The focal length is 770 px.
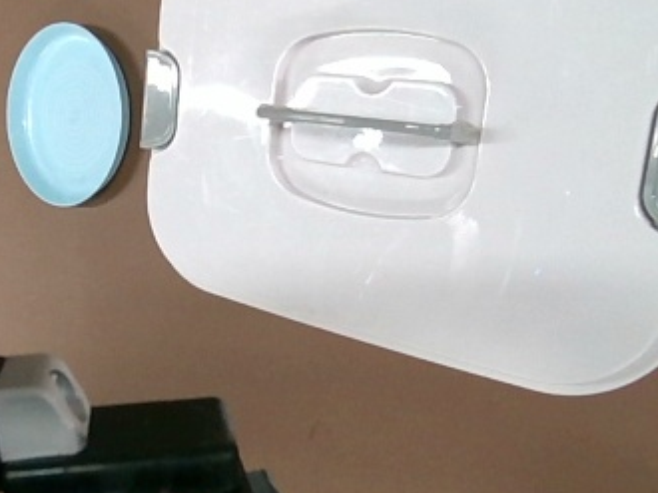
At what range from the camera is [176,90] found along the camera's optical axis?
0.476 meters

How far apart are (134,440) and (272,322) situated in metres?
0.534

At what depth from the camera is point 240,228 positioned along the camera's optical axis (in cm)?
46.9

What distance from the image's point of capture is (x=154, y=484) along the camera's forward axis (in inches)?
4.67

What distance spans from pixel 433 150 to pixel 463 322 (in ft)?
0.288

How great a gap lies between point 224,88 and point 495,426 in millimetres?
301

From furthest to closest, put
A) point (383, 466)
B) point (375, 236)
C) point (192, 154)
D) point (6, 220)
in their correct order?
1. point (6, 220)
2. point (383, 466)
3. point (192, 154)
4. point (375, 236)

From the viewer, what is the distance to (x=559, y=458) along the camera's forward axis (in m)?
0.543

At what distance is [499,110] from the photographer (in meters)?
0.380

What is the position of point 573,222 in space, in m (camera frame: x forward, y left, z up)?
(0.368, -0.109, 0.011)

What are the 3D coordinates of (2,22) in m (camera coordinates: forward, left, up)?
(0.812, 0.362, 0.250)

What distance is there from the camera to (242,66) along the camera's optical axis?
45.2cm

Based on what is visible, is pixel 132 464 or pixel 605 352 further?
pixel 605 352

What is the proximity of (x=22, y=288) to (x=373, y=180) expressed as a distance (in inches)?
22.11

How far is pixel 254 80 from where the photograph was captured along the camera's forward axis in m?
0.449

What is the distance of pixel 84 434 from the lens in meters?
0.122

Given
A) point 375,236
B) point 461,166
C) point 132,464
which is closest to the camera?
point 132,464

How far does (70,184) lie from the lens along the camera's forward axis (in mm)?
754

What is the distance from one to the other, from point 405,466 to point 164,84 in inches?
13.25

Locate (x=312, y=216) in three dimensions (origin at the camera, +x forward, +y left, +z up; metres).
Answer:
(0.442, 0.011, 0.017)

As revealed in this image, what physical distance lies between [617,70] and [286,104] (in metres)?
0.174

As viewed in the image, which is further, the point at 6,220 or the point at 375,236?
the point at 6,220

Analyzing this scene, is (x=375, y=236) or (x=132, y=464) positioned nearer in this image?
(x=132, y=464)
